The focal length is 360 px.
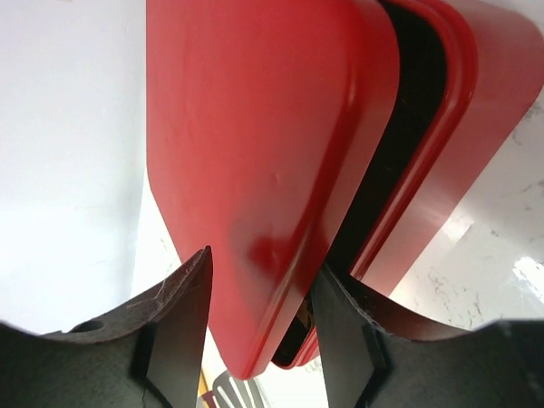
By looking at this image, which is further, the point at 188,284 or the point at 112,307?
the point at 112,307

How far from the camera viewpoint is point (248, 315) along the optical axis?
5.89 inches

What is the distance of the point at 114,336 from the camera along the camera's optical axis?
6.0 centimetres

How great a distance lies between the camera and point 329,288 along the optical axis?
10.7 cm

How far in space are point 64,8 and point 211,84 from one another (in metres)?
0.253

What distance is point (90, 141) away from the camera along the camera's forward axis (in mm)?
426

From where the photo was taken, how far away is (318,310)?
0.126 metres

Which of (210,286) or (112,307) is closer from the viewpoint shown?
(210,286)

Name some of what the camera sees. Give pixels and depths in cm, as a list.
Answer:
- red lid [267,153]: 11.6 cm

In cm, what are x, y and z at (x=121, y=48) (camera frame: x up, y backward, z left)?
(15.8, -35.6, 15.3)

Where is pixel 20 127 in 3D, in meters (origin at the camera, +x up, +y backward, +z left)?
(0.080, -0.364, 0.264)

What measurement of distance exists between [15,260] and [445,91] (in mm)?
617

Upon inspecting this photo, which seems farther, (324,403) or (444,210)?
(324,403)

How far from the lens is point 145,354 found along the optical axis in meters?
0.066

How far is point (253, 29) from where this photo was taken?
0.110 meters

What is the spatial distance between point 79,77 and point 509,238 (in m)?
0.389

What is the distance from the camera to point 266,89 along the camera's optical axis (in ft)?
0.359

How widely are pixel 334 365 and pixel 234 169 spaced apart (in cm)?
7.8
